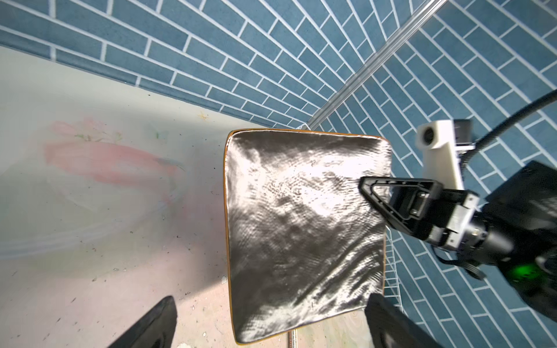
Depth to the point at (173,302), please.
92 mm

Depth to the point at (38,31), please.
307 mm

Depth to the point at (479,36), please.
538 mm

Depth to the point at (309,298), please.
211 mm

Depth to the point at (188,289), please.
285 mm

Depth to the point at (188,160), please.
401 mm

